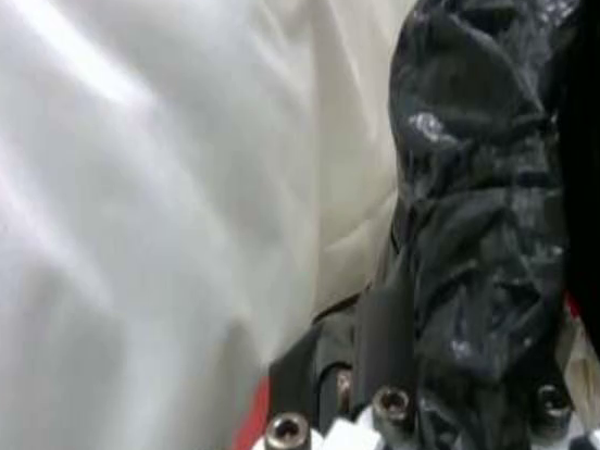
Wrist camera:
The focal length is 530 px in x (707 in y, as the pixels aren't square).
Pixel [483, 266] lies at a distance from the crinkled bag at [480, 160] of about 1.8 cm.
distance from pixel [302, 214] to pixel [487, 191] is roughly 11.8 cm
As far as I can tell, the crinkled bag at [480, 160] is 10.5 cm from the camera.
Pixel [1, 53] and pixel [445, 266] are 10.2 cm apart.
